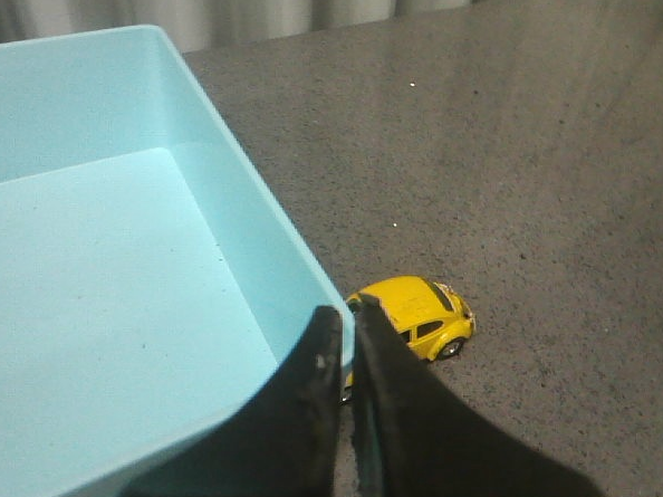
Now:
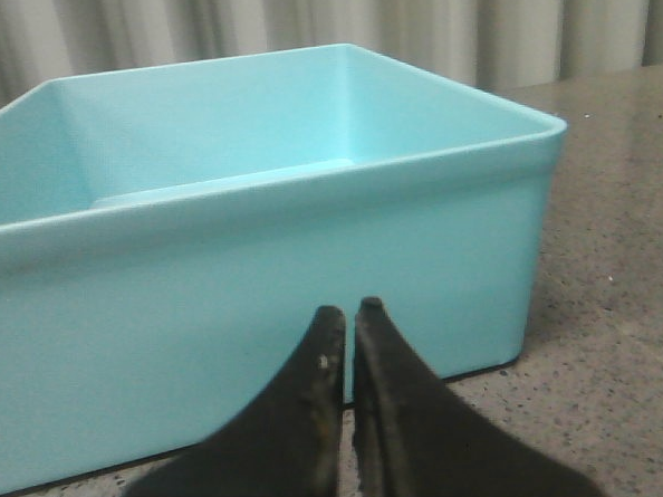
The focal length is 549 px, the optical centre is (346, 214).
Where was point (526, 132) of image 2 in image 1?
hidden
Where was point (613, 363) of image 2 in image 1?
hidden
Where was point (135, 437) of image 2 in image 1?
out of view
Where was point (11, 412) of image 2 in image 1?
out of view
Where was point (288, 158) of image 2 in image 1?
[92, 144]
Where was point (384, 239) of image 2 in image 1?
hidden
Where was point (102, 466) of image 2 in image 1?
out of view
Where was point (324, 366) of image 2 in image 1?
on the gripper
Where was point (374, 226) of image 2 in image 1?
hidden
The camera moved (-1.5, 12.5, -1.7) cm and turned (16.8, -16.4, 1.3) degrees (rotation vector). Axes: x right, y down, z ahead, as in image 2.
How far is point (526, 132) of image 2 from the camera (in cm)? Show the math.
In image 1: hidden, so can't triangulate
Depth by eye ≈ 21.2 cm
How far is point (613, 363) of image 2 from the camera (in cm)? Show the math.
In image 1: hidden, so can't triangulate
Depth by eye ≈ 23.1 cm
